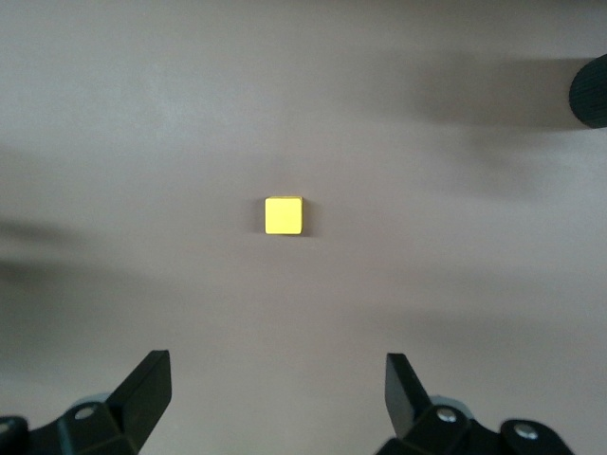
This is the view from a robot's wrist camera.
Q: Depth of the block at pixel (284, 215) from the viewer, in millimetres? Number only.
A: 512
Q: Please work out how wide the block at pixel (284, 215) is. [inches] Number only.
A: 2.2
